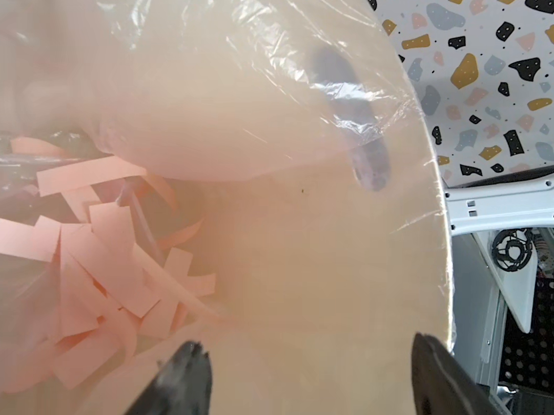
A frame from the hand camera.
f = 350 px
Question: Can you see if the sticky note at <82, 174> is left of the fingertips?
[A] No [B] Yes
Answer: B

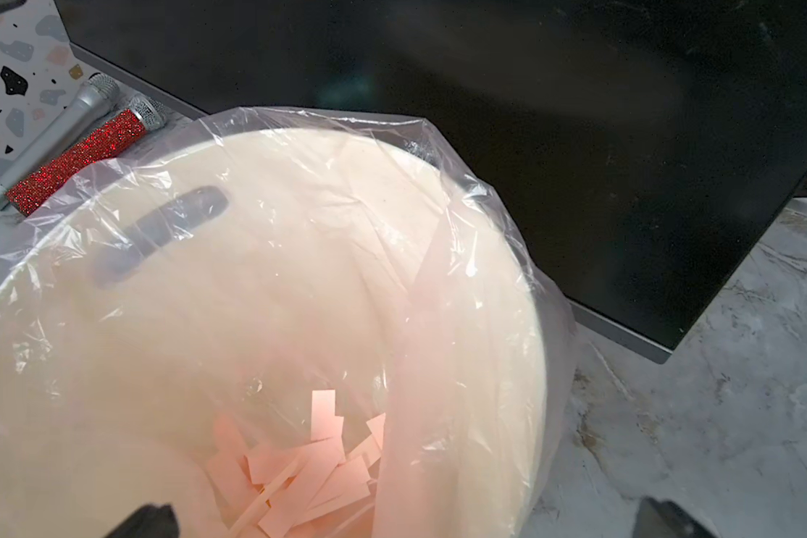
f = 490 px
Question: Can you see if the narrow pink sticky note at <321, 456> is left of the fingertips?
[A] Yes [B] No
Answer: A

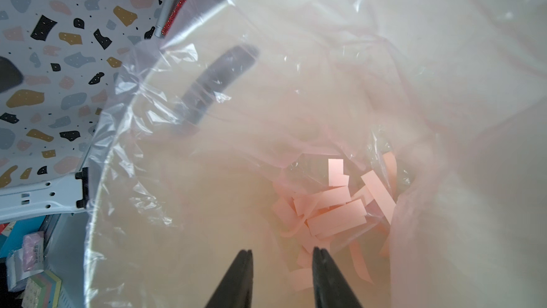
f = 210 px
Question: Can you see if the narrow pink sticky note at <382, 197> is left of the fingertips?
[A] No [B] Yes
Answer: A

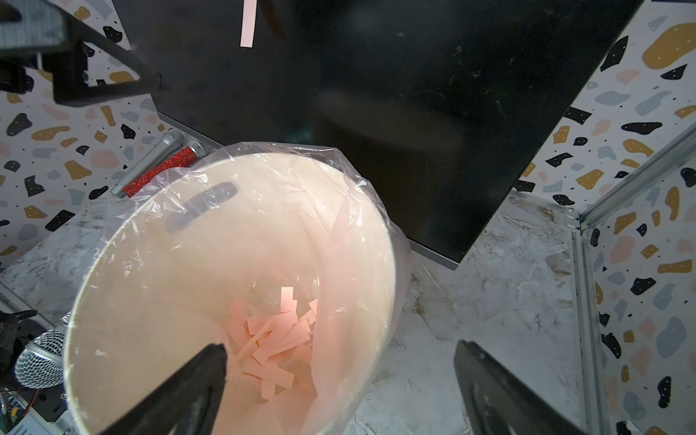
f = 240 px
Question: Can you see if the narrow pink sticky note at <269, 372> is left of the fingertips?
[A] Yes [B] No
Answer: A

